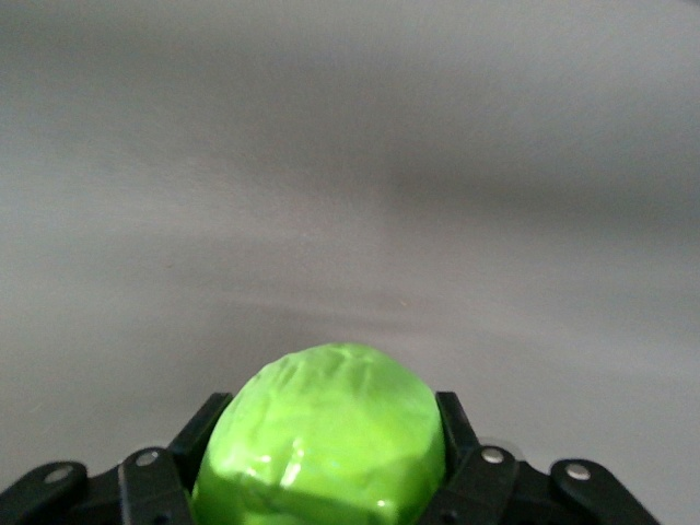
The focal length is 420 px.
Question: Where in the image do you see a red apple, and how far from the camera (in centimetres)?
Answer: I'd need a view that shows the red apple, and this one doesn't.

Question: Identify the one closer to the camera: point (x=416, y=82) or the apple at (x=323, y=439).
Answer: The apple at (x=323, y=439) is in front.

Question: Is the camera closer to point (x=479, y=151) than to point (x=226, y=485)? (Y/N)
Answer: N

